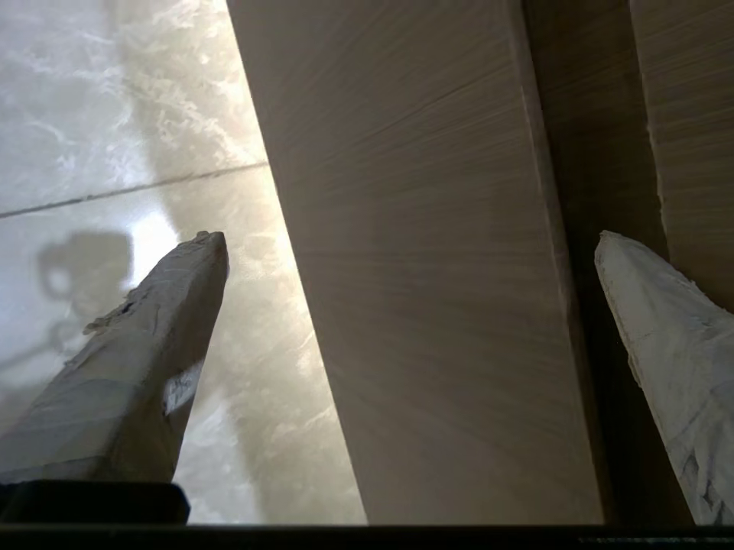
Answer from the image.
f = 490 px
**Question:** Please estimate how far the point at (286, 352) lies from the point at (106, 109). [cm] Digits only.
**Answer:** 31.9

**Question:** Say the depth of the point at (243, 349). [cm] Digits only.
**Answer:** 56.2

**Question:** Depth to the point at (329, 411), please. [cm] Digits only.
**Answer:** 60.8

**Question:** distance camera the point at (244, 201)
[cm] Digits only.
**Answer:** 55.7

